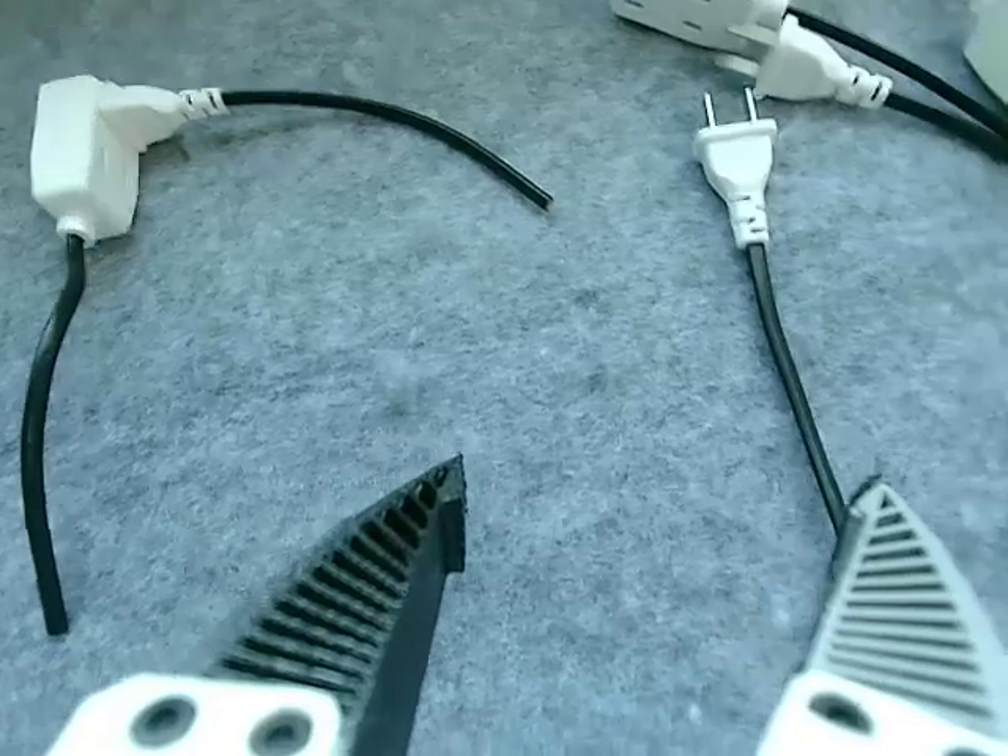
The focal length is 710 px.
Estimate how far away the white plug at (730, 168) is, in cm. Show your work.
Real size ≈ 1.9 cm
Opposite edges: (702, 166), (768, 171)
Size in pixels = √((768 - 702)² + (171 - 166)²) = 66 px
Depth = focal length × real size / size in pixels = 710 × 1.9 / 66 = 20.4 cm
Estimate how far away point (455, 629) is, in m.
0.184
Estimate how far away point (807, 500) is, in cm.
18.2
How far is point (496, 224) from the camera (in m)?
0.226
